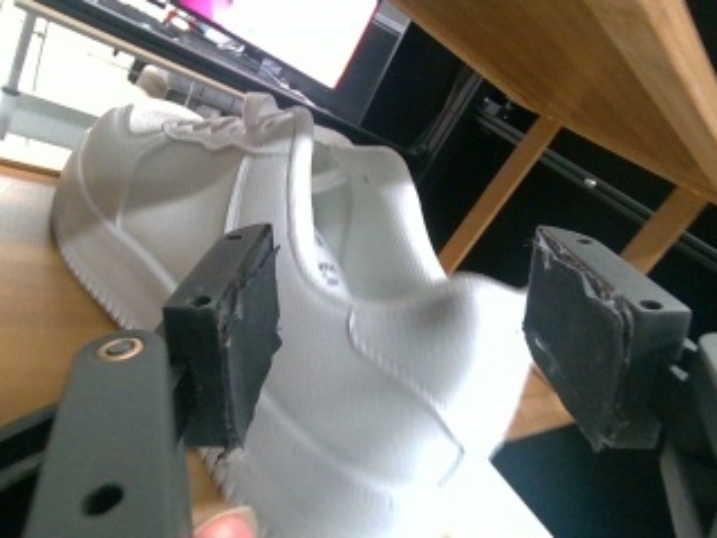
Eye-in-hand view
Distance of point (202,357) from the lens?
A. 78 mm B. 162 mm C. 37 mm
A. 78 mm
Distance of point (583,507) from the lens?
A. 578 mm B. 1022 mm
B. 1022 mm
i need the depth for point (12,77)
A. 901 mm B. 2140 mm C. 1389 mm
C. 1389 mm
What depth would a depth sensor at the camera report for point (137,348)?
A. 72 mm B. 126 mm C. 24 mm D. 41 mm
A. 72 mm
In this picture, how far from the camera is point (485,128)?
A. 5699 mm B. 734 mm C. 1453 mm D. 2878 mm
C. 1453 mm
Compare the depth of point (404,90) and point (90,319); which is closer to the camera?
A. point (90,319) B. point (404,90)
A. point (90,319)
